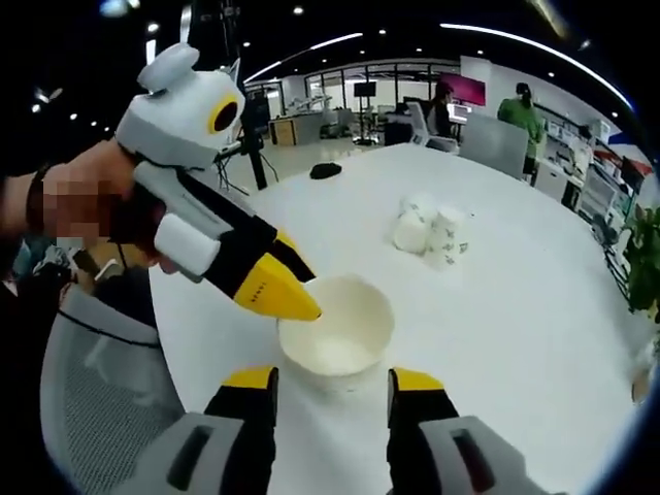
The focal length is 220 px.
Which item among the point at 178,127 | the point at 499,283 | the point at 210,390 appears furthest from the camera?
the point at 499,283

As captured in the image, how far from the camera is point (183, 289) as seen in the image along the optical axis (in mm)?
304

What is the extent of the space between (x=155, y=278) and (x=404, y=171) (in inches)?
28.64

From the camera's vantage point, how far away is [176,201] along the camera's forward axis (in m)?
0.084

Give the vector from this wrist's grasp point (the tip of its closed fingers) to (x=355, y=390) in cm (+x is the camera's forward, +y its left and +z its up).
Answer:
(5.5, -1.1, -6.7)

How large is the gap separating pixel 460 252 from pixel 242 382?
290 mm

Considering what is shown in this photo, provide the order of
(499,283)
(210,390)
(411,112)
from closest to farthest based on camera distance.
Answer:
(210,390)
(499,283)
(411,112)

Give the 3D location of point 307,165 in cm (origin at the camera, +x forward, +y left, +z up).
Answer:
(298.7, 36.1, 145.6)

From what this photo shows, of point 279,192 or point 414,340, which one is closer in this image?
point 414,340

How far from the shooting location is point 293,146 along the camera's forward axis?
13.897 ft

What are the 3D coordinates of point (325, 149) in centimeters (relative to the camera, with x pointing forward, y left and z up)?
(378.3, 12.9, 221.1)

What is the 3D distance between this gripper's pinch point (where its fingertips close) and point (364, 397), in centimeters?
9.1

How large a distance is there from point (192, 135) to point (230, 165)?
451.8cm

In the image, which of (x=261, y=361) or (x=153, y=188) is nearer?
(x=153, y=188)

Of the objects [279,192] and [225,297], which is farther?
[279,192]

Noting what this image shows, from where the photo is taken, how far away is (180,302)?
282mm

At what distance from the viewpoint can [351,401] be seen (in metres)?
0.175

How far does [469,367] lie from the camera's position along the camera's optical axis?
181 millimetres

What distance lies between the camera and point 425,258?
0.310m

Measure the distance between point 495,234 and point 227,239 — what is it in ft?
1.528

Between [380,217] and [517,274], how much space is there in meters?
0.284

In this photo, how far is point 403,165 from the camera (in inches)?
26.25

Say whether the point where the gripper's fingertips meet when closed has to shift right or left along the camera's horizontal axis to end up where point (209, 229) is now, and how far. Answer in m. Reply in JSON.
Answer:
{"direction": "left", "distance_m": 0.070}

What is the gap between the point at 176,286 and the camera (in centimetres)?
31.1

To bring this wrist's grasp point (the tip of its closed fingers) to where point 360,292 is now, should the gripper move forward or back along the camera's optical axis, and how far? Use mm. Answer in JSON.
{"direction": "forward", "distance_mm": 21}

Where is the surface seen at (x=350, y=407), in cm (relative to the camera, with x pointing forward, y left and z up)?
(17.1, -1.7, -13.6)

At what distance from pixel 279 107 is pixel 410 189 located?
20.287 feet
